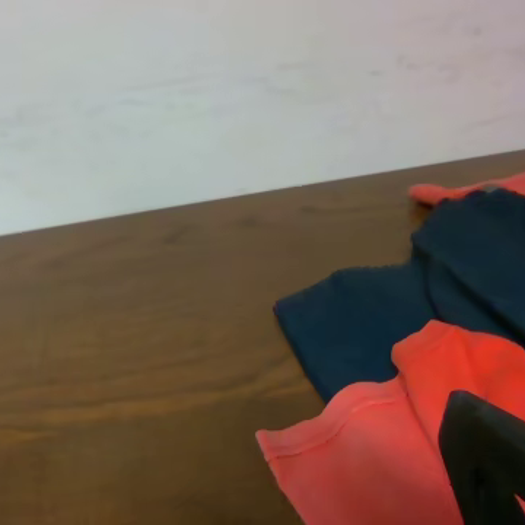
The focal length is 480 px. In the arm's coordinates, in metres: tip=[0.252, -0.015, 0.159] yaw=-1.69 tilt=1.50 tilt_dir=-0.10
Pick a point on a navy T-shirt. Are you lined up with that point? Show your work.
Navy T-shirt: at (498, 277)
Where the gripper would land if lowered vertically: below the picture
Offset right in the picture ≈ 0.185 m
Offset up in the picture ≈ 0.219 m
Picture right, in the arm's axes = (cos(yaw), sin(yaw)) = (cos(-1.69), sin(-1.69)) = (-0.119, -0.993)
Picture up, in the arm's axes = (-sin(yaw), cos(yaw)) = (0.993, -0.119)
Move = offset right × picture right + offset up × picture up = 0.185 × (-0.119, -0.993) + 0.219 × (0.993, -0.119) = (0.195, -0.210) m
New position = tip + move = (0.252, -0.015) + (0.195, -0.210) = (0.447, -0.225) m
Length of the move = √(0.195² + (-0.210)²) = 0.287 m
Lined up (within 0.02 m)? 0.287 ≥ 0.02, so no
